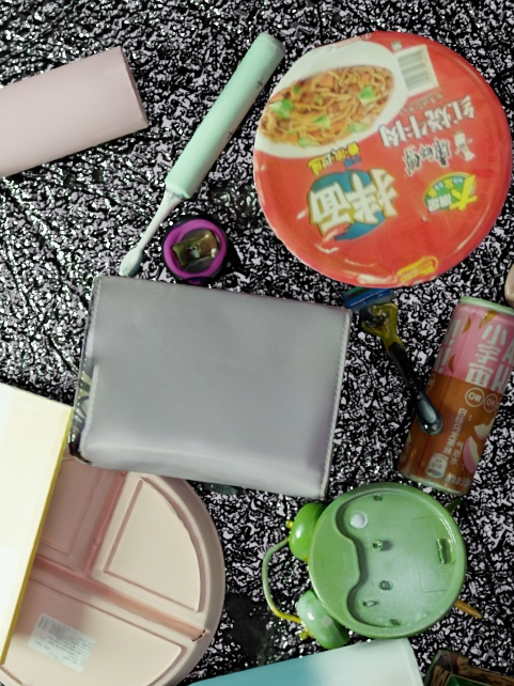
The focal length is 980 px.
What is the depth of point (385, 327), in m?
0.748
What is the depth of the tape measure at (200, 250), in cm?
78.0
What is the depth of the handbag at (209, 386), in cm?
74.7
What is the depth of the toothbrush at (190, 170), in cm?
78.7
